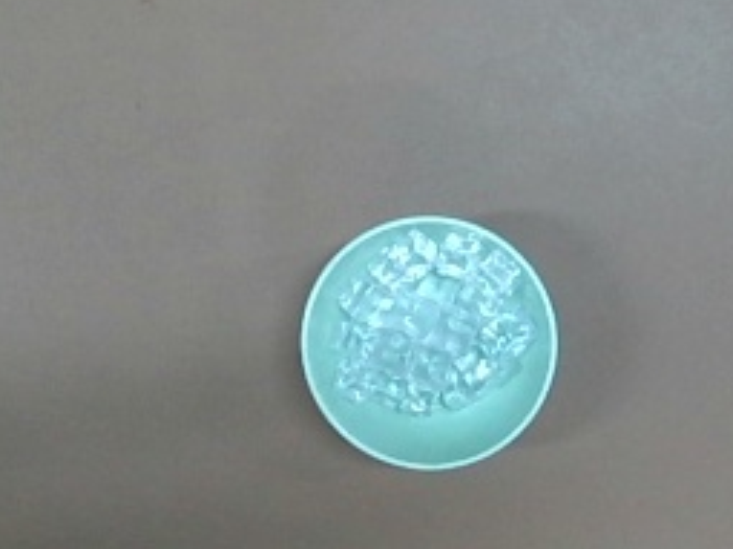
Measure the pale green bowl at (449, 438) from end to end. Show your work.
Real span: about 13.4 cm
Edge pixels: (303, 343), (556, 343)
Span in pixels = 556 - 303 = 253 px
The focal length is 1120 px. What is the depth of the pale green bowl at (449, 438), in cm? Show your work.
Depth = focal length * real span / span in pixels = 1120 * 13.4 / 253 = 59.3 cm
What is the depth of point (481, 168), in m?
0.619
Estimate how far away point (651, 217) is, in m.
0.622
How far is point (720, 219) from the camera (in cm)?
62.1
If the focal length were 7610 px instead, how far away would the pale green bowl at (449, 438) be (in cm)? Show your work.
Depth = focal length * real span / span in pixels = 7610 * 13.4 / 253 = 403.1 cm
